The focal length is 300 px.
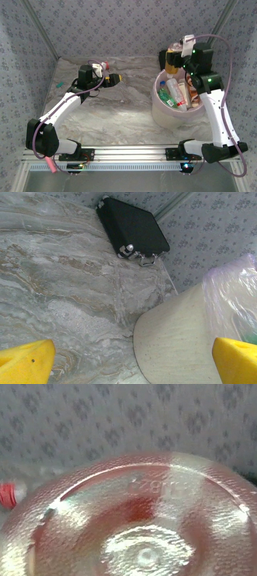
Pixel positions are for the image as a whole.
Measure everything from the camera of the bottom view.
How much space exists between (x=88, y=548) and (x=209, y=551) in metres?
0.03

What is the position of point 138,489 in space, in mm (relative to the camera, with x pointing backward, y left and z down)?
(-78, -3, 2)

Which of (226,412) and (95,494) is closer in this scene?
(95,494)

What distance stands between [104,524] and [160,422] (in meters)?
0.52

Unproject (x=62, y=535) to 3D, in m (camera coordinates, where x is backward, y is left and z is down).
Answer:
(-0.071, 0.015, 0.013)

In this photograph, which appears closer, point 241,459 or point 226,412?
point 226,412

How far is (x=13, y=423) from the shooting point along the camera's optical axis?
2.318ft

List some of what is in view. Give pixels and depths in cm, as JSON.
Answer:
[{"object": "plastic bottle", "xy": [0, 494], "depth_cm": 62.7}, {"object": "held bottle", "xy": [149, 556], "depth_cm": 6.9}]

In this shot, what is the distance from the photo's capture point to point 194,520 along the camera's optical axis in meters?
0.07

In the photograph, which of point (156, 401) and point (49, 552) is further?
point (156, 401)

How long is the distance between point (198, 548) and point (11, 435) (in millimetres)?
746

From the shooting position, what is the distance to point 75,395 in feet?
1.93

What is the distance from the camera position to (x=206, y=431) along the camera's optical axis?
0.55m

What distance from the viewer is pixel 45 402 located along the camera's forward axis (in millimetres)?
626

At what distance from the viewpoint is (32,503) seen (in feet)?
0.25

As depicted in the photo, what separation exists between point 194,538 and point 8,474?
73.9 centimetres

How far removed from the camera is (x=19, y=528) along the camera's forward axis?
0.238 feet

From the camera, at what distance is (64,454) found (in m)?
0.73
